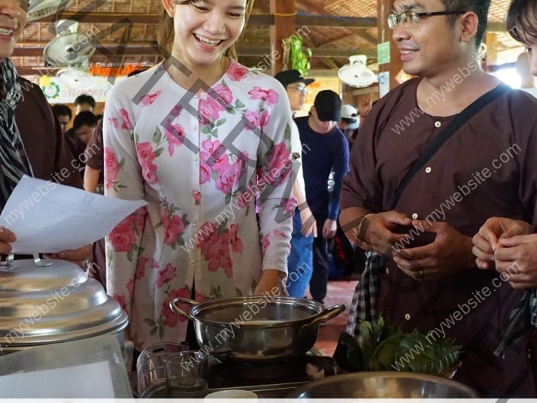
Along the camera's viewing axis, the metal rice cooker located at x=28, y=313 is 1394 millimeters out.
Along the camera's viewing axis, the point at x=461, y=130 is 2617 millimeters out.
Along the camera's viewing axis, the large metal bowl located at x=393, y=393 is 1799 millimeters out.
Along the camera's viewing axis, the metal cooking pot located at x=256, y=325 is 1874 millimeters out.
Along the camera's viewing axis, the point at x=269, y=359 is 1916 millimeters out.
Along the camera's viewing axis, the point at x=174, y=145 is 2646 millimeters out.
